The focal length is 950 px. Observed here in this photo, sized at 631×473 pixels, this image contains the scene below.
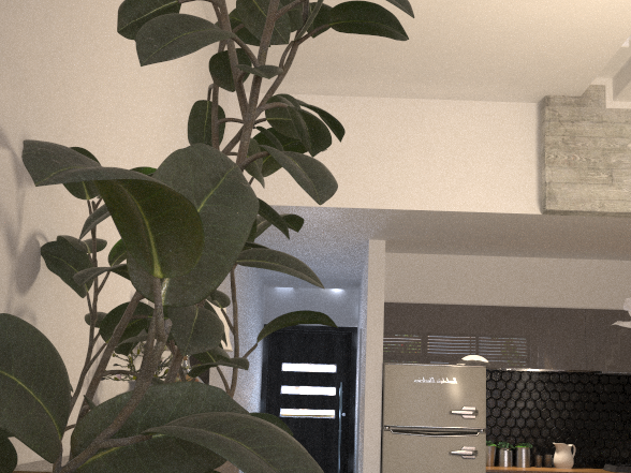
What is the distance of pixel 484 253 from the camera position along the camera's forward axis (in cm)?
839

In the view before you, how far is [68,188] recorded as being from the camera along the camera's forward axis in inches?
97.5

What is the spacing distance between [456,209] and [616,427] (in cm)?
292

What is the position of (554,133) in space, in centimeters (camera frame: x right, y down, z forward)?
(167, -72, 658)

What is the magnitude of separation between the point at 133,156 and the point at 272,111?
1.99 metres

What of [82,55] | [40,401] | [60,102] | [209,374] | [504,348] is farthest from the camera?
[504,348]

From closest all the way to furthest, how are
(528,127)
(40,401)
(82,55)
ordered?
(40,401) → (82,55) → (528,127)

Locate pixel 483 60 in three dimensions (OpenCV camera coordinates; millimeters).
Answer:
(1074, -1124, 6030)

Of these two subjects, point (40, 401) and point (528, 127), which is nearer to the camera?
point (40, 401)

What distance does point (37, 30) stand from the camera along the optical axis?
2487mm

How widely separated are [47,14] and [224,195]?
1.69 m

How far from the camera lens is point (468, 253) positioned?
8.42m

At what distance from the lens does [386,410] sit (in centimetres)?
759

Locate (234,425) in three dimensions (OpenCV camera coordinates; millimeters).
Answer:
(-82, 193, 976)

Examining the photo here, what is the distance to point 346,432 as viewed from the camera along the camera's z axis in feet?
36.3

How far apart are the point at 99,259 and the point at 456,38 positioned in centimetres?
319

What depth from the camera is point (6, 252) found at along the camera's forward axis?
232 centimetres

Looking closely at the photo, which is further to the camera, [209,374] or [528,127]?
[528,127]

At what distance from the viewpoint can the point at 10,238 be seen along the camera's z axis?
2.34 metres

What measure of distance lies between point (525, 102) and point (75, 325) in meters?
4.62

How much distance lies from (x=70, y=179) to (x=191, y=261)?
0.19 meters

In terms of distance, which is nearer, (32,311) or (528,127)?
(32,311)

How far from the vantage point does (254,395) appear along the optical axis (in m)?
10.2
